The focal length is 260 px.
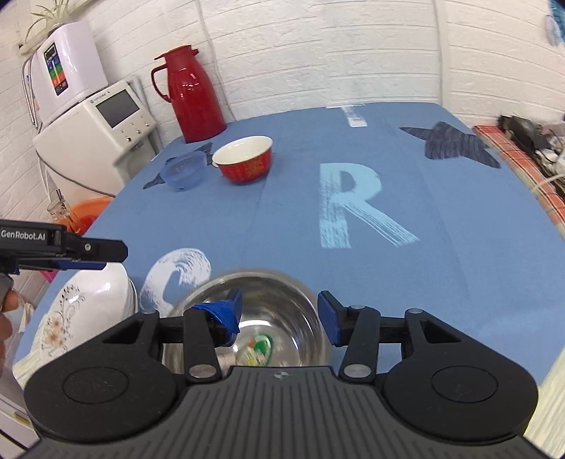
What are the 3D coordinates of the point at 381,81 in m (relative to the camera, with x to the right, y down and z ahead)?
(0.289, -0.434, 0.644)

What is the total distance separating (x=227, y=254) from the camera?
0.330m

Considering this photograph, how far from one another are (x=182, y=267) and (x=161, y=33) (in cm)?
76.3

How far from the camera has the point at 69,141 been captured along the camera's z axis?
612mm

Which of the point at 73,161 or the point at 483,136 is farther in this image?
the point at 73,161

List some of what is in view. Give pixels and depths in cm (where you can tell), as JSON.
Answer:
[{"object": "orange basin", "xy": [85, 212], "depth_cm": 79.4}, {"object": "red bowl", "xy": [245, 159]}, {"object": "red thermos jug", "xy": [191, 95], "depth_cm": 64.5}, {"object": "stacked white plates", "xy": [81, 307], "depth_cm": 27.7}, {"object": "translucent blue bowl", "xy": [184, 171]}]

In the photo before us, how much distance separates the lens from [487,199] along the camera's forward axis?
0.975 ft

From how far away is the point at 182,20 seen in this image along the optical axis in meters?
0.567

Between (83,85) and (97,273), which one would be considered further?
(83,85)

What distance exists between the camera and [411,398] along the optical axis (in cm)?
4.4

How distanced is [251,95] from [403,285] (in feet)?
2.335

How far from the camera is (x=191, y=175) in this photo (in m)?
0.470

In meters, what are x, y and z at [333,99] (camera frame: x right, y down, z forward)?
(0.154, -0.390, 0.708)

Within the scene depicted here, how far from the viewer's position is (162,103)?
30.22 inches

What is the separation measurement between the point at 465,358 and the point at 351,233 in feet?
0.863

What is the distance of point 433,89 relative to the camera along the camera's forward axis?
0.620 meters

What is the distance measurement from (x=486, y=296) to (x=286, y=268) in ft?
0.728

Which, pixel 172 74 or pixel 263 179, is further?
pixel 172 74
